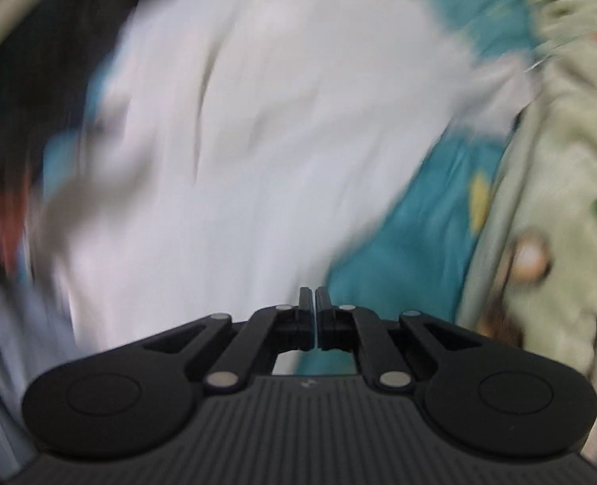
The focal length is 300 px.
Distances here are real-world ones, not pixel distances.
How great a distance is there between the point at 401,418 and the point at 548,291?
0.743 feet

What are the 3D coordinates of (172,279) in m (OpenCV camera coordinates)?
(-0.129, 0.039, 0.283)

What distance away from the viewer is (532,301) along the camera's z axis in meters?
0.183

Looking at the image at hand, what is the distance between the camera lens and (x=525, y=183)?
25.9cm

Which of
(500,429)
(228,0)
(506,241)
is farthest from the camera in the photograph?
(228,0)

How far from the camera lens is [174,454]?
0.036 m

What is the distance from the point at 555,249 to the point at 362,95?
10.02 inches

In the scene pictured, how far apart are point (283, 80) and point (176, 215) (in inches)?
7.70

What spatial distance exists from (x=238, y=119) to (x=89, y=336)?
0.315 m

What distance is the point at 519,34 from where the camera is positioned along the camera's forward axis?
36.3 centimetres

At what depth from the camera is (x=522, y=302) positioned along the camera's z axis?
0.191 metres

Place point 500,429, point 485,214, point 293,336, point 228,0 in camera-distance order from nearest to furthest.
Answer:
1. point 500,429
2. point 293,336
3. point 485,214
4. point 228,0

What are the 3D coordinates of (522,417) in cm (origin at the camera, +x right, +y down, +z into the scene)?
(4.1, 3.4, 3.6)

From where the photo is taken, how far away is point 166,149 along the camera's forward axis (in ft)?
1.000

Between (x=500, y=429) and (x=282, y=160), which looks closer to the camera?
(x=500, y=429)

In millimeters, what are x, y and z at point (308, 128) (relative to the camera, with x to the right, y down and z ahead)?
(10, -118, 291)

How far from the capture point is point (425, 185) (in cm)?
30.4

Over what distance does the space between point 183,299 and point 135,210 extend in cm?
11.5

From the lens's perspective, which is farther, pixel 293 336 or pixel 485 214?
pixel 485 214

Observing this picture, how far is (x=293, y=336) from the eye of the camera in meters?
0.095

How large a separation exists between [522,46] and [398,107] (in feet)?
1.329

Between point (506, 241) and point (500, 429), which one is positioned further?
point (506, 241)

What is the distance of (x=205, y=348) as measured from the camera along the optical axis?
0.073m
